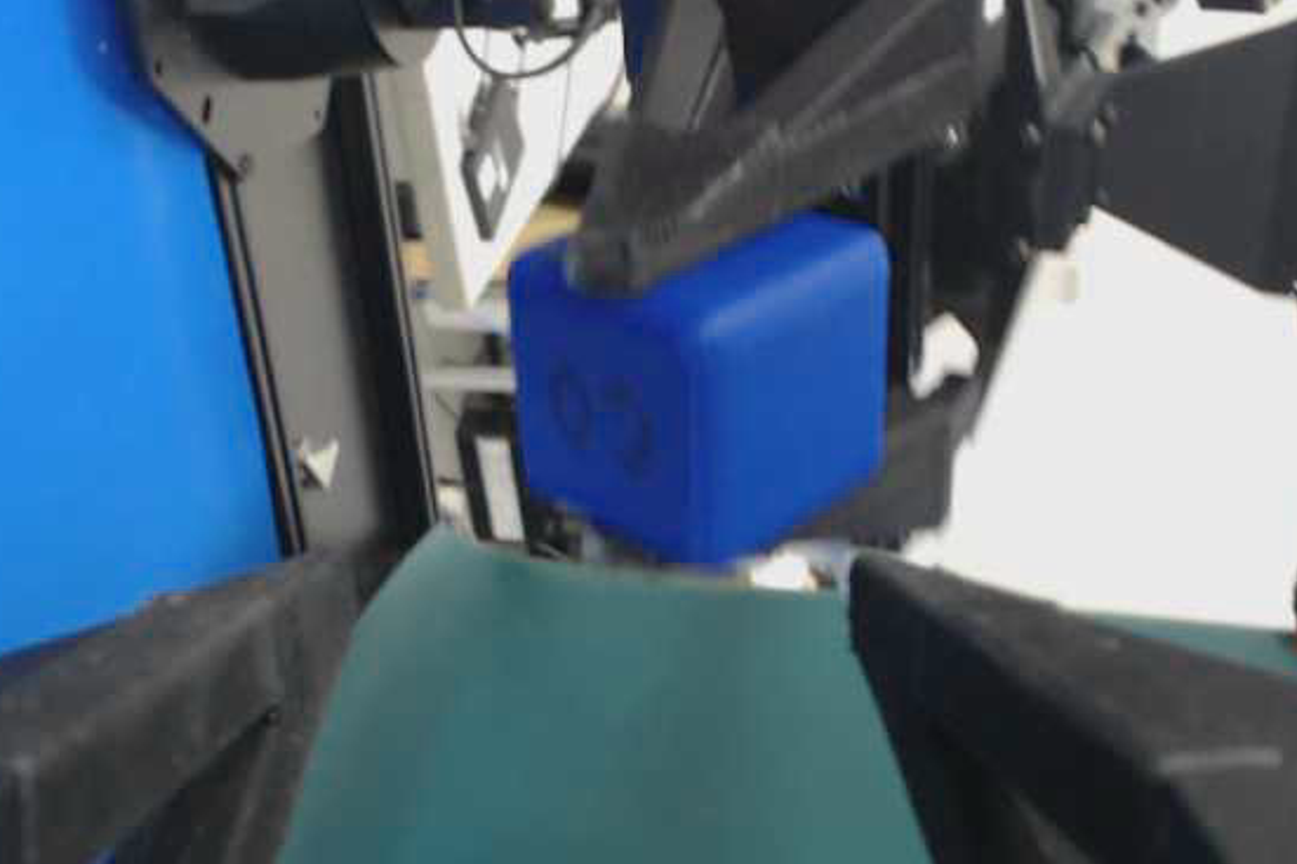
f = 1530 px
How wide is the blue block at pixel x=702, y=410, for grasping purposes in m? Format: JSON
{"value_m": 0.055}

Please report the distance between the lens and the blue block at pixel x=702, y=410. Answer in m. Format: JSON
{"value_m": 0.203}

